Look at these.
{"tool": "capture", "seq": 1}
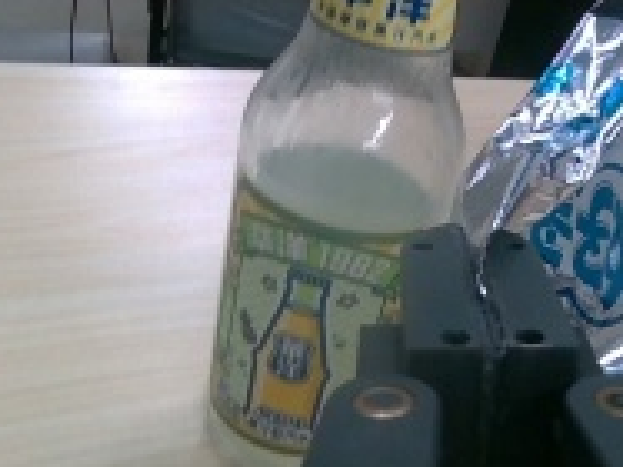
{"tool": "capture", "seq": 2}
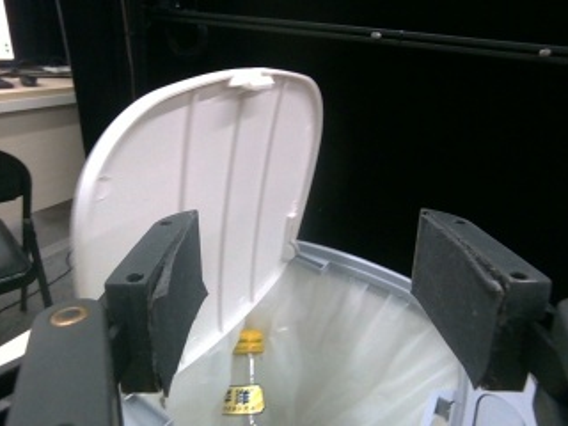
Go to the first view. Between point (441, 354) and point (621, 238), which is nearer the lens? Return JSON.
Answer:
{"answer": "point (441, 354)"}
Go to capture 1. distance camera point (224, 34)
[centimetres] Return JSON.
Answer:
{"answer_cm": 120.3}
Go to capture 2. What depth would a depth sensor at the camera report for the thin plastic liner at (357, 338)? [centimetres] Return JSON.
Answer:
{"answer_cm": 27.8}
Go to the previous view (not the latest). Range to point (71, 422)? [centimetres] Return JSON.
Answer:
{"answer_cm": 25.3}
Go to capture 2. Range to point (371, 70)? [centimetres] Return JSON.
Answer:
{"answer_cm": 115.1}
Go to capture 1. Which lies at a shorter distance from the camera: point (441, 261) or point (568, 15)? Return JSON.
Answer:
{"answer": "point (441, 261)"}
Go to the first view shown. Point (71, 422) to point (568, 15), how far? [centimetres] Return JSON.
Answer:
{"answer_cm": 160.8}
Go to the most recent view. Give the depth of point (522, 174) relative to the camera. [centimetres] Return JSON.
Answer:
{"answer_cm": 105.1}
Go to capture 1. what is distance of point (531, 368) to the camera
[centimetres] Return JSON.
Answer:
{"answer_cm": 7.9}
